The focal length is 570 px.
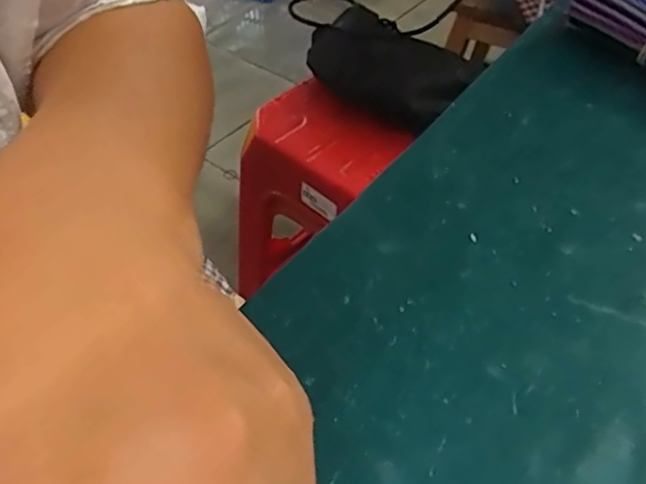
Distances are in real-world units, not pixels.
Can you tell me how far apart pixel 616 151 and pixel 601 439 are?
17.5 cm

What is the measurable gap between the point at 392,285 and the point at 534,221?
0.278 ft

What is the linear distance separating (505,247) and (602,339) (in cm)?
5.9

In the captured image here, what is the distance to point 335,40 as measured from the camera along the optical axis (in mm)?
734

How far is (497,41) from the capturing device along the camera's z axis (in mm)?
974

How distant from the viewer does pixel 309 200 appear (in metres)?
0.69

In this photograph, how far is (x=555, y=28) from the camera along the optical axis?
0.40 meters

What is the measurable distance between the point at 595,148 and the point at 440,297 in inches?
5.71

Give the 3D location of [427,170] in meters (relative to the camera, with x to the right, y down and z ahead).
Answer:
(0.054, -0.037, 0.298)

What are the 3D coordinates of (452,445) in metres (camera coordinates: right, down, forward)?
(0.047, 0.074, 0.204)

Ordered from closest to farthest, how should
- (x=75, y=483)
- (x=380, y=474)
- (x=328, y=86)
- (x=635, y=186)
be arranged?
1. (x=75, y=483)
2. (x=380, y=474)
3. (x=635, y=186)
4. (x=328, y=86)

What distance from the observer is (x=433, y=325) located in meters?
0.24

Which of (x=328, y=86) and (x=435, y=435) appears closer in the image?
(x=435, y=435)

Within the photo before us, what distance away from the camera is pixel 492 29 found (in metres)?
0.96

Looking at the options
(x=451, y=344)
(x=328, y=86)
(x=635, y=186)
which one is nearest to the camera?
(x=451, y=344)

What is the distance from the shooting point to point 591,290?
0.25m

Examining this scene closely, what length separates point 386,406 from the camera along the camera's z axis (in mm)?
214

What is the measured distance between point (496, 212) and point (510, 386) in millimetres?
95

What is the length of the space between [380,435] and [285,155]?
514mm

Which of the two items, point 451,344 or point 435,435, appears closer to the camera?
point 435,435

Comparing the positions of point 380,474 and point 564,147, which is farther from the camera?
point 564,147

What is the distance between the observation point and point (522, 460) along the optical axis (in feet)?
0.66

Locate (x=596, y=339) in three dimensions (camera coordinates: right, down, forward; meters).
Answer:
(0.114, 0.041, 0.234)
